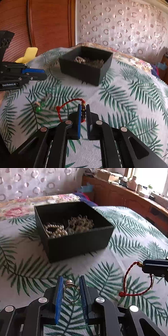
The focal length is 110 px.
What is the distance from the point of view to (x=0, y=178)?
1.091m

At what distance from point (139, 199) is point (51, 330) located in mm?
1498

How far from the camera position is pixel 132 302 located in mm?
157

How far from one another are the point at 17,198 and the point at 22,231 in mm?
1883

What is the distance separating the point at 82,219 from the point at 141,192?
1.405 metres

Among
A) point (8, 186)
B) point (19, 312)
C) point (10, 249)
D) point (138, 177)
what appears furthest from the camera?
point (138, 177)

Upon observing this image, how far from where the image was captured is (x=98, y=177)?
5.285 feet

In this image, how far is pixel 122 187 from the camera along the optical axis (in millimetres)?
1333

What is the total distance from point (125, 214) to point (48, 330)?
44.4cm

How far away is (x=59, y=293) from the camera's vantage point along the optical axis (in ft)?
0.288

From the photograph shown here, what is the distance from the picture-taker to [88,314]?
67 millimetres

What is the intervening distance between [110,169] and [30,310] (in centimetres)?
232.6

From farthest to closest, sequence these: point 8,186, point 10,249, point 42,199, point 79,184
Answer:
point 79,184, point 8,186, point 42,199, point 10,249

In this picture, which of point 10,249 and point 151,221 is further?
point 151,221

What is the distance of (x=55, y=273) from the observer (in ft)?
0.565

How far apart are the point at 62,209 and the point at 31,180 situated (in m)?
1.854

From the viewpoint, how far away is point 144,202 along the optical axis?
111.4 centimetres

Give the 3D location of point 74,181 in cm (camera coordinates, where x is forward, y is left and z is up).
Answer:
(186.2, 14.6, 138.3)

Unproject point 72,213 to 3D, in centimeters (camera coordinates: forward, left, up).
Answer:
(26.8, 2.8, 9.8)

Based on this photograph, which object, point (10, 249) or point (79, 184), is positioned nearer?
point (10, 249)

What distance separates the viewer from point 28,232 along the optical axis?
23.4 centimetres

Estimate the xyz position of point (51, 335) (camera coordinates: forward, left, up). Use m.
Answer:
(0.105, 0.037, -0.105)
